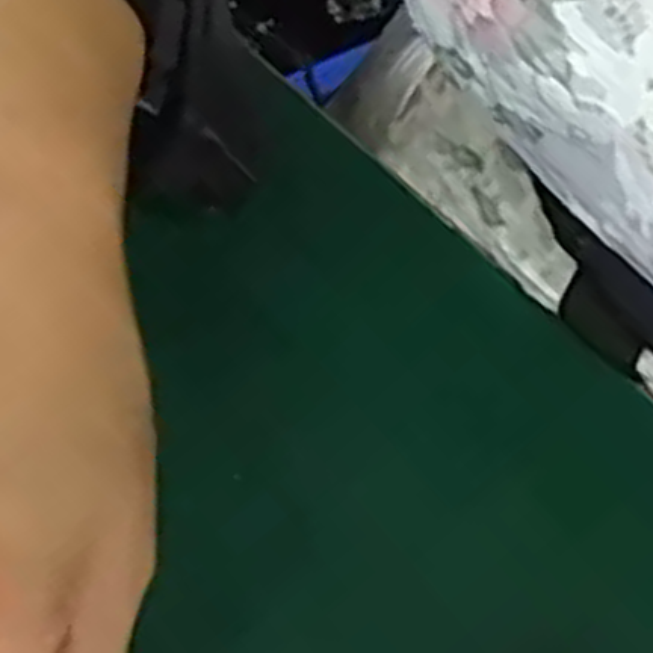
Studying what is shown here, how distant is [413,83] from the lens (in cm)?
37.0

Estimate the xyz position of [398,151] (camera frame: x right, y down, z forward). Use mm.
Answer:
(22, -55, 375)

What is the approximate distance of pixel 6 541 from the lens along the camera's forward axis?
180 millimetres

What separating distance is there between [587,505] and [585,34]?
0.146m

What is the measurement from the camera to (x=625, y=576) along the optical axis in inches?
12.18

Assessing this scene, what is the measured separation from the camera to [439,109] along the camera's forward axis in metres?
0.361

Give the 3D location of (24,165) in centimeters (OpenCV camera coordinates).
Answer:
(-5.6, -3.0, 21.7)

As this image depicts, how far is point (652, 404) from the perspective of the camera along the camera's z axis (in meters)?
0.320

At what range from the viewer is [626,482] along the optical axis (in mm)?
316

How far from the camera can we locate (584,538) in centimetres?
31.2

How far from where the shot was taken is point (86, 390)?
0.665ft

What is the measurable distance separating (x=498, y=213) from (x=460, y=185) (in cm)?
1.6

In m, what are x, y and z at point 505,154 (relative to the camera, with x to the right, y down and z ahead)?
(0.049, -0.048, 0.335)

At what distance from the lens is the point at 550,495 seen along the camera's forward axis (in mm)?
314
